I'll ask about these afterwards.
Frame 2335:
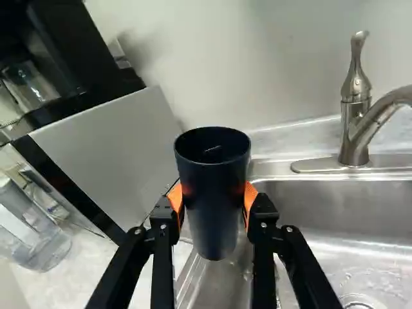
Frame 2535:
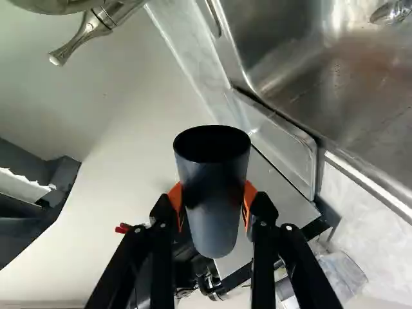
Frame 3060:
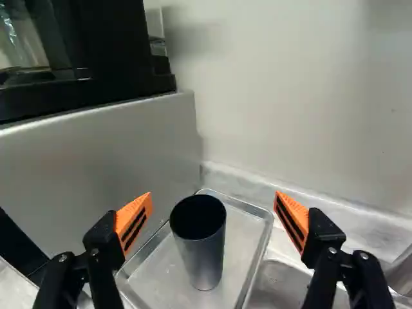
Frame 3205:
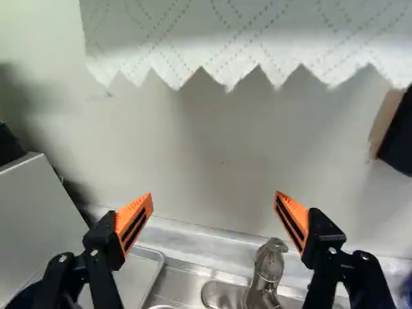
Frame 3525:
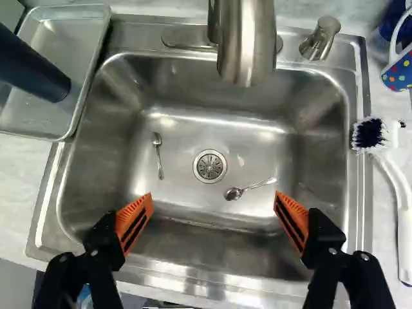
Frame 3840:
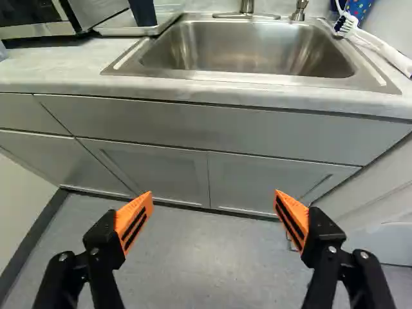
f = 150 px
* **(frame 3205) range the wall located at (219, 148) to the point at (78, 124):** 33.0 cm
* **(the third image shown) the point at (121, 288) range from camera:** 28.6 cm
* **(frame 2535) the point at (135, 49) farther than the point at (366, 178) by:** 16.6 cm
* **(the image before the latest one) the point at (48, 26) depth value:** 36.5 cm
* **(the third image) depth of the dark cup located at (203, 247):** 20.9 cm
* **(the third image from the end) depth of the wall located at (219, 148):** 29.7 cm
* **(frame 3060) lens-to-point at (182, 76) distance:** 43.8 cm
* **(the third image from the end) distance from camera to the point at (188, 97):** 26.6 cm
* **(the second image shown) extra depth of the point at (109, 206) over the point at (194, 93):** 15.7 cm
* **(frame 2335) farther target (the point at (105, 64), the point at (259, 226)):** The point at (105, 64)
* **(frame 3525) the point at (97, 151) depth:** 36.0 cm
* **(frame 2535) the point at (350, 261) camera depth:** 46.7 cm
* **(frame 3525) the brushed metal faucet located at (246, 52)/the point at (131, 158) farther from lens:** The point at (131, 158)
